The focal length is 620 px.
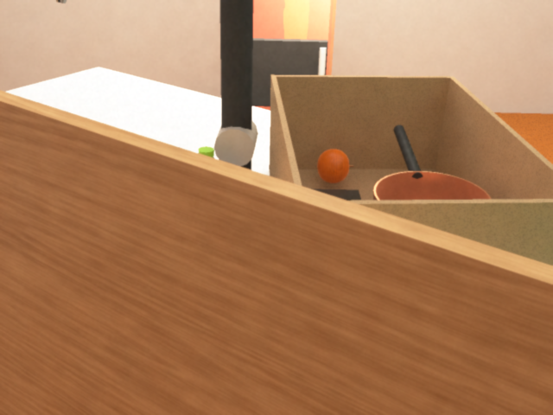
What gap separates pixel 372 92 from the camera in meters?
1.359

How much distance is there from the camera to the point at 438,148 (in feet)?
4.701

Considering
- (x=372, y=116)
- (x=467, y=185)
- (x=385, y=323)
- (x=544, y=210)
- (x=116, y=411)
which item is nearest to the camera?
(x=385, y=323)

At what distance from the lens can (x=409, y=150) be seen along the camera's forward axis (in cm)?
121.8

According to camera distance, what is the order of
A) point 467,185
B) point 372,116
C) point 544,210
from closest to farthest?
point 544,210 → point 467,185 → point 372,116

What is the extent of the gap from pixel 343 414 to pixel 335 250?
0.471ft

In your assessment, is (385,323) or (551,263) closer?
(385,323)

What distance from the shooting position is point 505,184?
3.559ft

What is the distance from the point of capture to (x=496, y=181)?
1124 millimetres

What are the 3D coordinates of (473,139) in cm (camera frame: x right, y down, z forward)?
(38.8, -13.3, 122.6)

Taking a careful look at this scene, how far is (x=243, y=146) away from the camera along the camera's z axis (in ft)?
4.026

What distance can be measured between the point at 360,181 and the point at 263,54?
4.498ft

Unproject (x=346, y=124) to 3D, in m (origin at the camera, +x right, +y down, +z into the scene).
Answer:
(0.157, -0.186, 1.390)

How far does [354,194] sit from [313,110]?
0.732 ft

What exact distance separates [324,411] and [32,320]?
0.403m

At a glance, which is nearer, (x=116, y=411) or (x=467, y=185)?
(x=116, y=411)

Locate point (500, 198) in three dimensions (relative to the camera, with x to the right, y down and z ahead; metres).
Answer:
(0.398, -0.016, 1.106)

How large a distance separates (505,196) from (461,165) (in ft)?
0.703

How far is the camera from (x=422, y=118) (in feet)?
4.579

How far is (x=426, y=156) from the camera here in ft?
4.724

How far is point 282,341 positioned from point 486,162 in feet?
2.632

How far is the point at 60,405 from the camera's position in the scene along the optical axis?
30.57 inches
